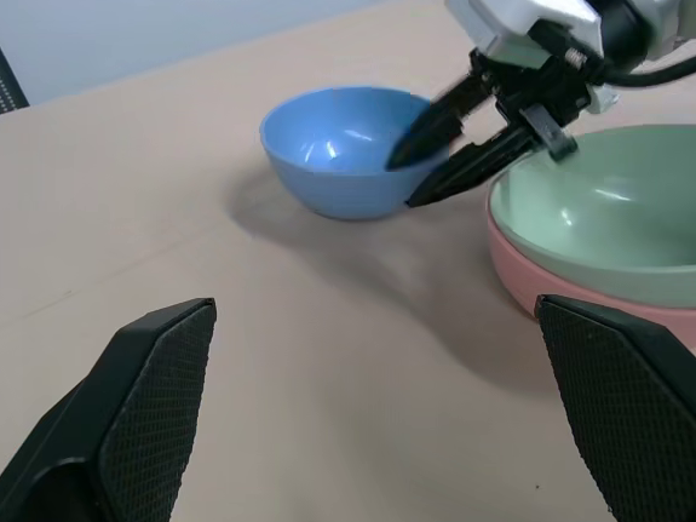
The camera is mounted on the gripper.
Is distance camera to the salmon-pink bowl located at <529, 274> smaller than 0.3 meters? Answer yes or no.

yes

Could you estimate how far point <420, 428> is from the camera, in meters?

approximately 0.206 meters

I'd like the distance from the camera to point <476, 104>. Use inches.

approximately 11.2 inches

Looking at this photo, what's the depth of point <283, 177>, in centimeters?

approximately 31.9 centimeters

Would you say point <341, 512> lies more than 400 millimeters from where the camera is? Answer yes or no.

no

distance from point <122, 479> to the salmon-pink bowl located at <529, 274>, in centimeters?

approximately 19.3 centimeters

